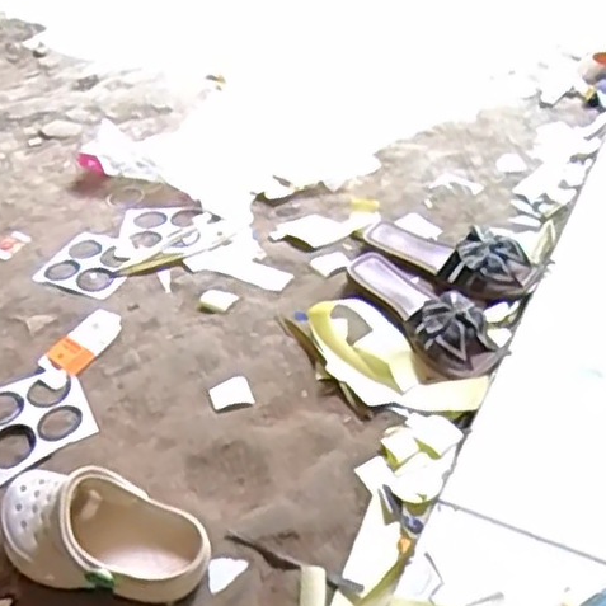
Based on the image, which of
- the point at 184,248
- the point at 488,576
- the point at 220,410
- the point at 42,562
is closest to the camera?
the point at 488,576

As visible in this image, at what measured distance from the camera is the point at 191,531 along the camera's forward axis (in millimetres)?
815

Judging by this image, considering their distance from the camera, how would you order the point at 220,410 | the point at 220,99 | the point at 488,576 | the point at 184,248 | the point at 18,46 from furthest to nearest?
the point at 18,46 > the point at 220,99 > the point at 184,248 > the point at 220,410 > the point at 488,576

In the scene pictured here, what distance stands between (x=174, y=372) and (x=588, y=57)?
106.3cm

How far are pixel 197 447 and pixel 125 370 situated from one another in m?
0.190

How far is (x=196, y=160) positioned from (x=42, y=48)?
67.8 cm

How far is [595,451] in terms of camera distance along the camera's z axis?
0.787 meters

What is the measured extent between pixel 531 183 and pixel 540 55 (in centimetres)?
45.2

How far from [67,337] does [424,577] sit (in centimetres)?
60.7

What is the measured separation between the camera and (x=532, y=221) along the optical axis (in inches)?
47.98

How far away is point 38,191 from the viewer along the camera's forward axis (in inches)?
54.73

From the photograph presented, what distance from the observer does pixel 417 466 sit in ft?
2.967

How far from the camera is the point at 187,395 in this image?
1.004 metres

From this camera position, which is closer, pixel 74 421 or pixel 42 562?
pixel 42 562

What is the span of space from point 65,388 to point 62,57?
1.056 metres

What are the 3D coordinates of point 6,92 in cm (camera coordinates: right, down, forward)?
(-67.3, -47.9, 176.7)

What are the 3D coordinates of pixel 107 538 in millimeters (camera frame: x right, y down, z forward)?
(-202, 241, 845)

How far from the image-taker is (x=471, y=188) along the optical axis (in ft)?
4.288

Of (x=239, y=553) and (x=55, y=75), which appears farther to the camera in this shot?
(x=55, y=75)

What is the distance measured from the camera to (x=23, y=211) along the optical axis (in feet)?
4.435

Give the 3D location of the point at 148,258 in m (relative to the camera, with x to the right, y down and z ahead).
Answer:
(-0.239, -0.068, 1.231)

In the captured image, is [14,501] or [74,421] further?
[74,421]

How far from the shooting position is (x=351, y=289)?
1119mm
